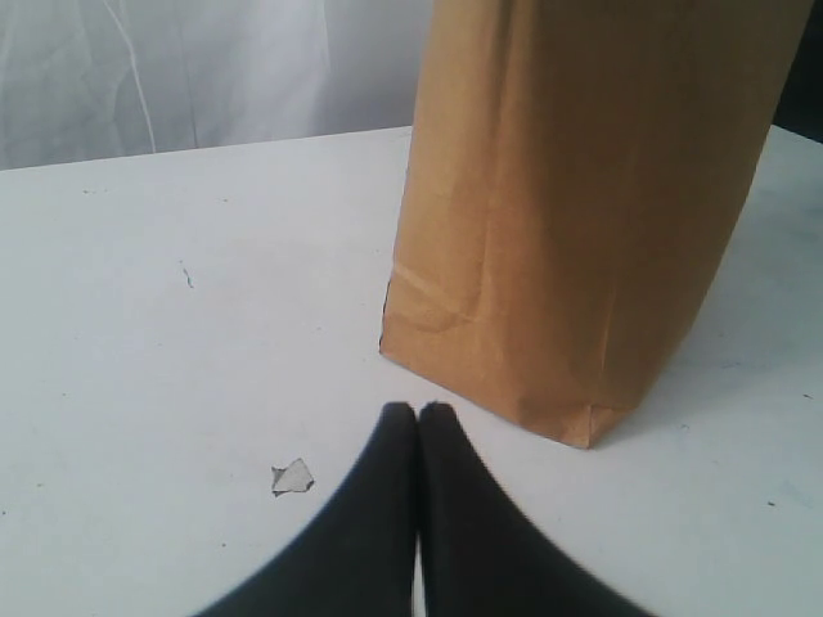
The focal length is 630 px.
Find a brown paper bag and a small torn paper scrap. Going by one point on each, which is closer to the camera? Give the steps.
Brown paper bag: pixel (589, 131), depth ≈ 25.2 cm
Small torn paper scrap: pixel (296, 478), depth ≈ 31.4 cm
Depths: 25.2 < 31.4
Answer: brown paper bag
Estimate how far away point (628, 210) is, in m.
0.273
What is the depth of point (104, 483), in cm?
30.6
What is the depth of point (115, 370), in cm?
37.7
